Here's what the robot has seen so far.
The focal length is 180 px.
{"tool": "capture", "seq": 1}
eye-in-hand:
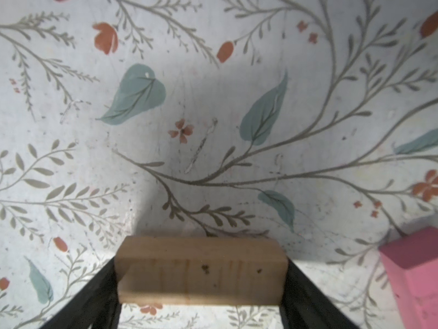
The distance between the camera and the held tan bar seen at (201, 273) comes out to 81 millimetres.
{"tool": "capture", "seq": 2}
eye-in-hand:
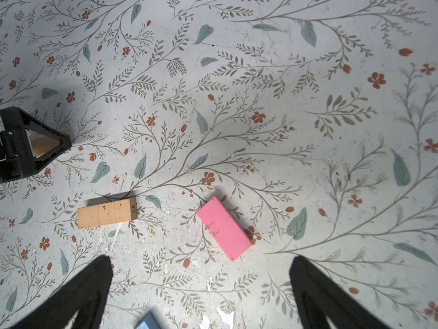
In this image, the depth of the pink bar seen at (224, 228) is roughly 200 millimetres.
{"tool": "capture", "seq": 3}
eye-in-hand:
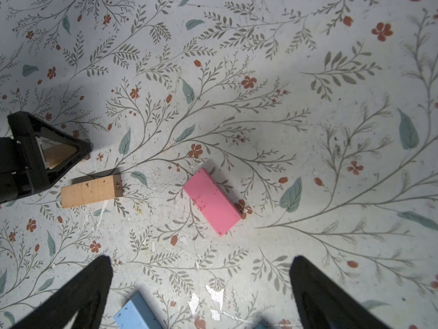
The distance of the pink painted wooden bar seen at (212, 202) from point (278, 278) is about 91 millimetres.
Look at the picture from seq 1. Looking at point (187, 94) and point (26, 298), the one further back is point (26, 298).
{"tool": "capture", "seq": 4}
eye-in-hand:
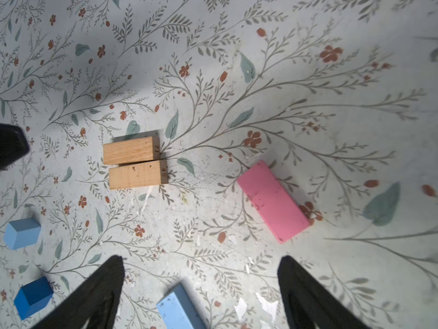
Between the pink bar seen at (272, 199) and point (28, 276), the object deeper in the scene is point (28, 276).
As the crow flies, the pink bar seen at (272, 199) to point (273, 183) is 13 millimetres.
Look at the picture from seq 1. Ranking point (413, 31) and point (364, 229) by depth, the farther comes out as point (364, 229).
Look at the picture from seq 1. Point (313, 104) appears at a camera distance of 89 millimetres.
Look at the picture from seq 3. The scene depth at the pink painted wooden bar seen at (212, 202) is 183 millimetres.
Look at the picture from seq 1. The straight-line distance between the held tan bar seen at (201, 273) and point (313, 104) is 87 millimetres.
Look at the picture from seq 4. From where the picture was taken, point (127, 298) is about 216 millimetres away.
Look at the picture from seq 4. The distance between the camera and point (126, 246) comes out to 219 millimetres.
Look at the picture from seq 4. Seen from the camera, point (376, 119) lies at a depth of 153 millimetres.
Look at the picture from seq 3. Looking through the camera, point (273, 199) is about 190 millimetres away.
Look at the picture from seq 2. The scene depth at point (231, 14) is 245 millimetres.
